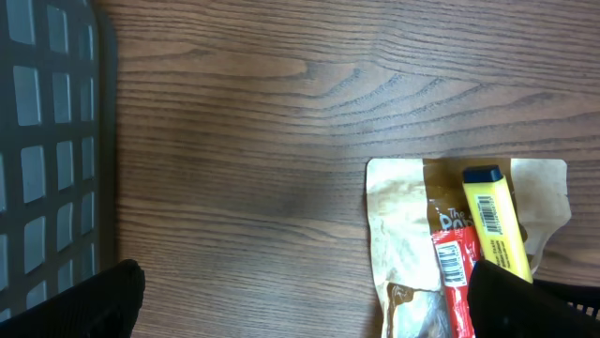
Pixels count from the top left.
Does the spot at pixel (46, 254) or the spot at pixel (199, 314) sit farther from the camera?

spot at pixel (199, 314)

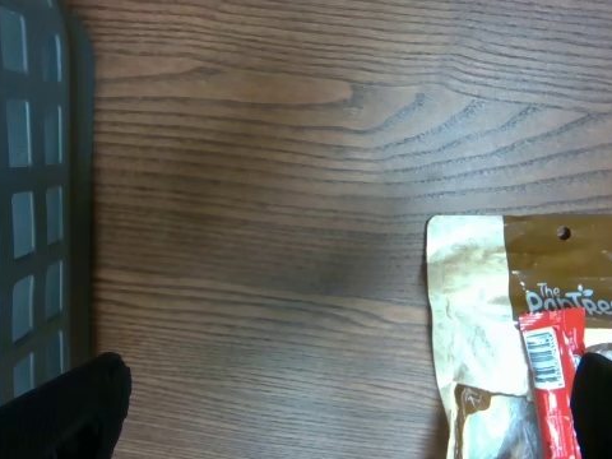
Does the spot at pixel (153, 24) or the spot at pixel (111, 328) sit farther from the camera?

spot at pixel (111, 328)

